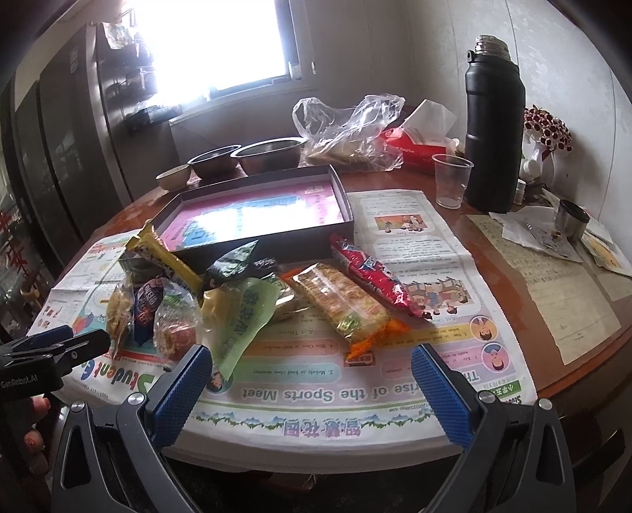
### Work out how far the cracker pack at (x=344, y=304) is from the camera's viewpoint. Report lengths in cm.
I'd estimate 17.6 cm.

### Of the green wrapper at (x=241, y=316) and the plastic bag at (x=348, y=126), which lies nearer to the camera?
The green wrapper is closest.

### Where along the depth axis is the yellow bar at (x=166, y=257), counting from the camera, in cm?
Its depth is about 21.1 cm.

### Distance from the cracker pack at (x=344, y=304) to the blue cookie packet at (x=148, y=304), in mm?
I'd say 190 mm.

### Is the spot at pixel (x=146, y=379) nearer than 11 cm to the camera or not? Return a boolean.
False

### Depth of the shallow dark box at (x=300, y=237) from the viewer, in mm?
Its depth is about 238 mm.

